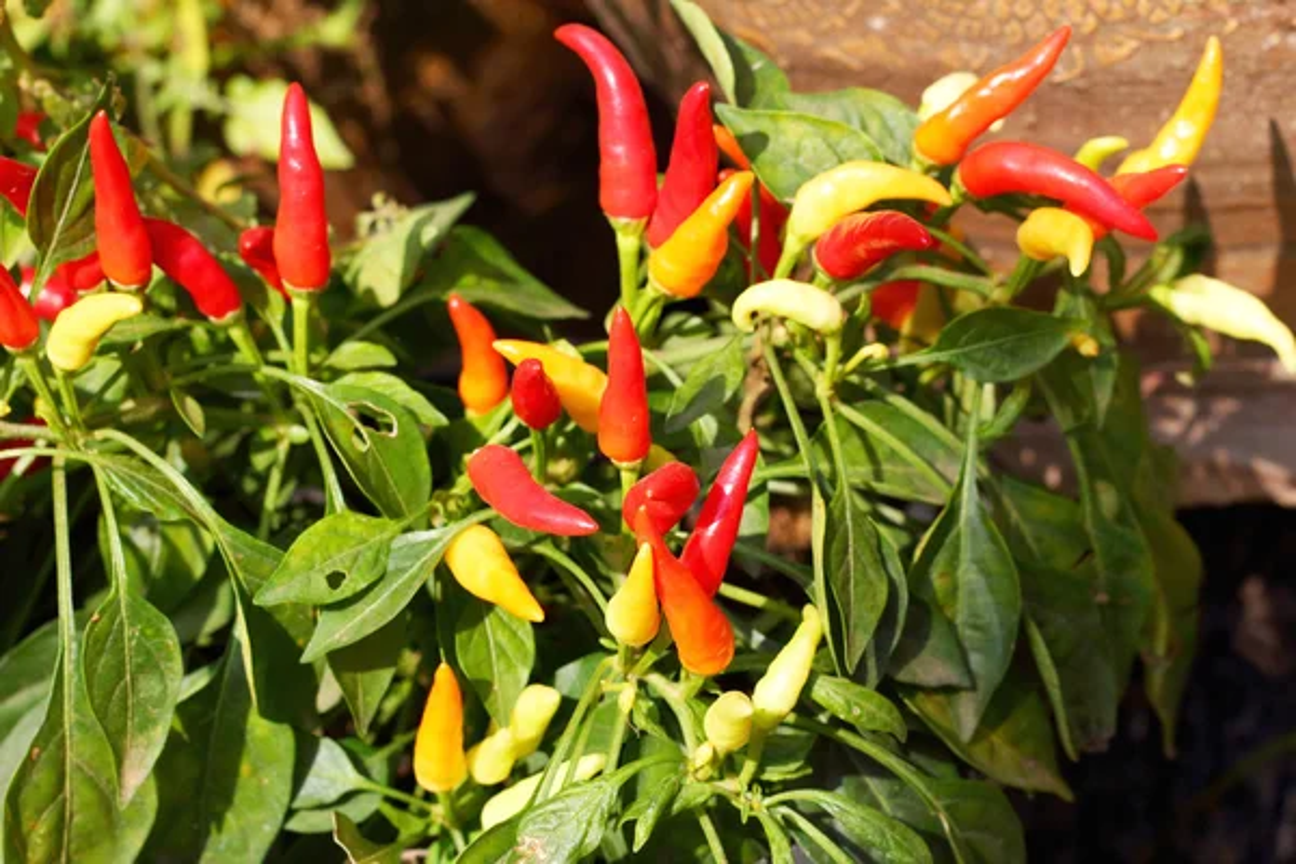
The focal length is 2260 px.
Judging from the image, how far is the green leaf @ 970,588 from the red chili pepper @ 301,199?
0.148 m.
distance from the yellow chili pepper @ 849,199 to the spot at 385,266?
0.111 m.
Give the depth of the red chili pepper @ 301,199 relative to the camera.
0.429 m.
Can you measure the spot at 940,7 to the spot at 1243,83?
0.069 m.
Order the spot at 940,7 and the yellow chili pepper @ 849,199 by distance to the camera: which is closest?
The yellow chili pepper @ 849,199.
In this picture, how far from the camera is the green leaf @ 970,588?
0.434 m.
